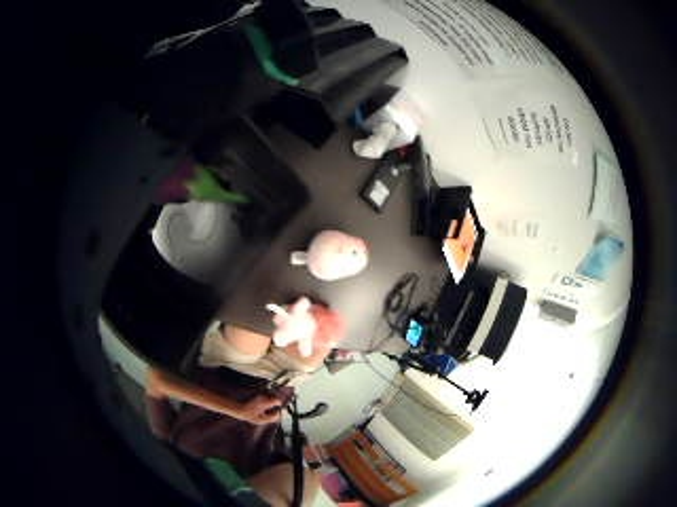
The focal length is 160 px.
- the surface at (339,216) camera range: 39.7 cm.
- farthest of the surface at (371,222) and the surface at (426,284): The surface at (426,284).
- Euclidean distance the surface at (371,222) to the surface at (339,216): 10.1 cm.
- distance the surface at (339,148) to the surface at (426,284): 60.4 cm.
